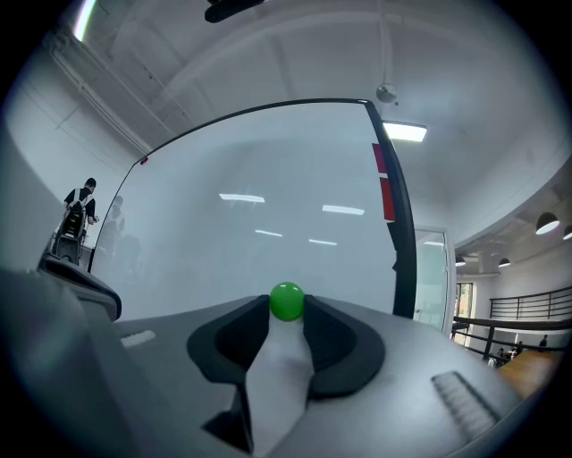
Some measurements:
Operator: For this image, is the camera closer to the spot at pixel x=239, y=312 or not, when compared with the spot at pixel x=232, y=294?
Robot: Yes.
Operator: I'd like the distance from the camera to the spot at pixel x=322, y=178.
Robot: 144 millimetres.
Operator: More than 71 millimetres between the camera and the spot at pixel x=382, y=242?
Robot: Yes.
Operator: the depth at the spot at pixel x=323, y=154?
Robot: 158 millimetres.
